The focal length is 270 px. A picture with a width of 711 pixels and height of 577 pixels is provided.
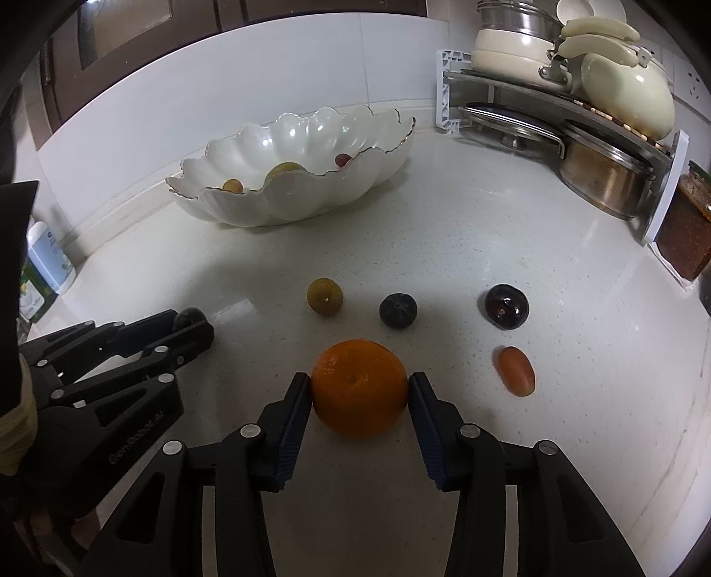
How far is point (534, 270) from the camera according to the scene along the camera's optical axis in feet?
0.614

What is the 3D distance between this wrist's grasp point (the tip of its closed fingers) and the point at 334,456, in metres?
0.042

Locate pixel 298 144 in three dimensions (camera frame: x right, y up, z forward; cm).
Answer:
(-9.3, 24.2, 35.4)

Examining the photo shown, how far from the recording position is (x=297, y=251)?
0.223 meters

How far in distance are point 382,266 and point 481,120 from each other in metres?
0.329

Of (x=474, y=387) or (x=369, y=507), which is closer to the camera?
(x=369, y=507)

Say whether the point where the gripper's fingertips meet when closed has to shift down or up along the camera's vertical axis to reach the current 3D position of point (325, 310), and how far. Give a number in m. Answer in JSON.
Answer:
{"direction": "up", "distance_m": 0.033}

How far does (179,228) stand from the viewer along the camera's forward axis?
0.939 feet

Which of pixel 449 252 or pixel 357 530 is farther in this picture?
pixel 449 252

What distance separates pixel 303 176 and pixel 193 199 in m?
0.103

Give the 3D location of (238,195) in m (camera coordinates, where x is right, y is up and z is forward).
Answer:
(-0.090, 0.081, 0.178)

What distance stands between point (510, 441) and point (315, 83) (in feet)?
1.656

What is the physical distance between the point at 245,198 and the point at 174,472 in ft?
0.604

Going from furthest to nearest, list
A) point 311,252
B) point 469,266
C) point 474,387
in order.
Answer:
point 311,252 > point 469,266 > point 474,387

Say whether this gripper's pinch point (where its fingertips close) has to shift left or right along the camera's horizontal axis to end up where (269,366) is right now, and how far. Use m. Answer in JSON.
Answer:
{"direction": "left", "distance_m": 0.056}

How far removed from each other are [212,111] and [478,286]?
43.6 centimetres

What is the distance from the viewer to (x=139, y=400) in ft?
0.235

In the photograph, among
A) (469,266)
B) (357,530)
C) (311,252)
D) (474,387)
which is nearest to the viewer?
(357,530)

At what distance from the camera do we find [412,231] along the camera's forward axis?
0.226 metres

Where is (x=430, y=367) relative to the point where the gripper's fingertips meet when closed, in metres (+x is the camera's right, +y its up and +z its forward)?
(0.038, 0.001, 0.017)

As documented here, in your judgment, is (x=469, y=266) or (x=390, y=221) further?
(x=390, y=221)

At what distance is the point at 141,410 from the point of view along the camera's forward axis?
6.8 centimetres

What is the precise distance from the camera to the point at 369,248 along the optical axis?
0.216 meters

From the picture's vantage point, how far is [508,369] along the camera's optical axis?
0.128m

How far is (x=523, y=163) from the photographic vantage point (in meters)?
0.336

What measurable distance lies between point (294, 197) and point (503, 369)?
0.594ft

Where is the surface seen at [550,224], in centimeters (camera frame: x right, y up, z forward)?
(19.9, 8.3, 22.6)
